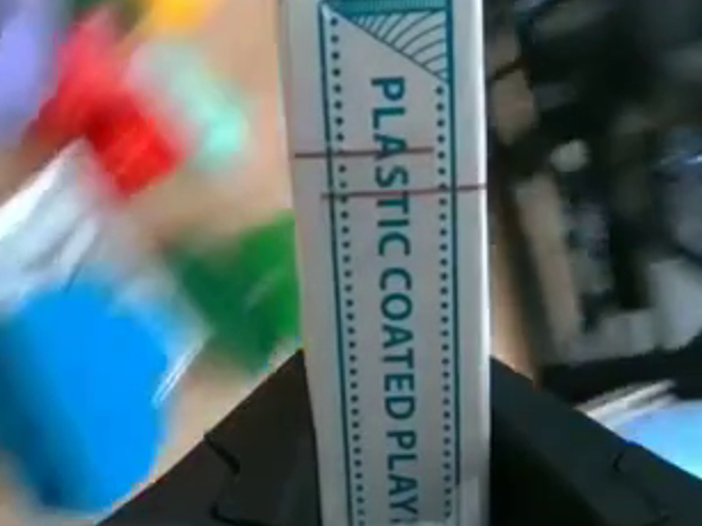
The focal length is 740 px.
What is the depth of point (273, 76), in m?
0.405
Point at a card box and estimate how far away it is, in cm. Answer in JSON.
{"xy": [383, 236], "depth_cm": 7.3}
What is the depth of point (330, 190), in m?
0.072
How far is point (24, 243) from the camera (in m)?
0.235
